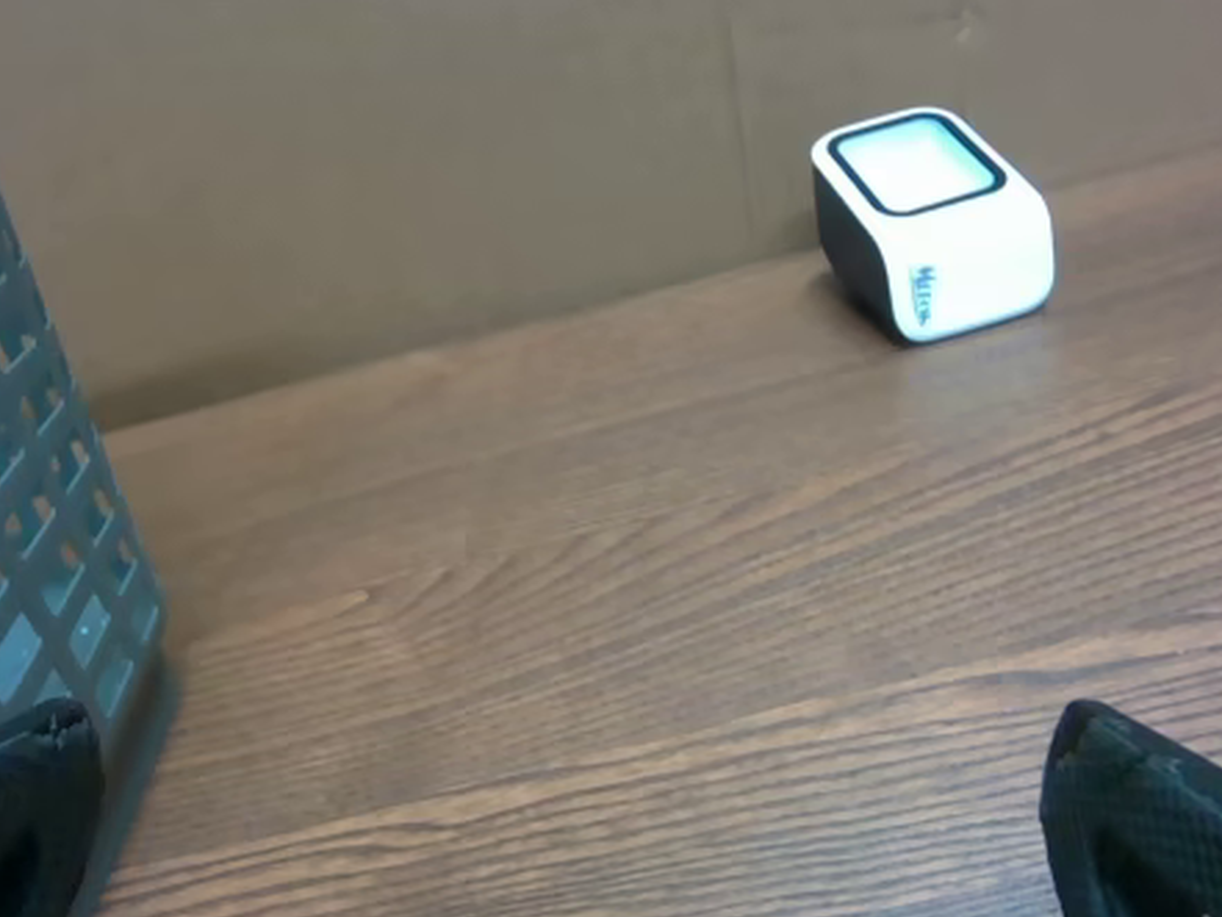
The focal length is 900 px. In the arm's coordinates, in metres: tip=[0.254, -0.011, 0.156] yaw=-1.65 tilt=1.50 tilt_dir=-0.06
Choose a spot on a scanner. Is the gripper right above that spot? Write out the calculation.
Scanner: pixel (929, 223)
Where the gripper would land: below the picture
Error right in the picture: about 0.170 m
Error up in the picture: about 0.385 m
Picture right, in the arm's axes = (cos(yaw), sin(yaw)) = (cos(-1.65), sin(-1.65)) = (-0.079, -0.997)
Picture up, in the arm's axes = (-sin(yaw), cos(yaw)) = (0.997, -0.079)
Move = error right * picture right + error up * picture up = 0.170 * (-0.079, -0.997) + 0.385 * (0.997, -0.079) = (0.370, -0.200) m
New position = tip + move = (0.254, -0.011) + (0.370, -0.200) = (0.624, -0.211) m
Length of the move = sqrt(0.370^2 + (-0.200)^2) = 0.421 m
Lined up (within 0.02 m)? 0.421 >= 0.02, so no
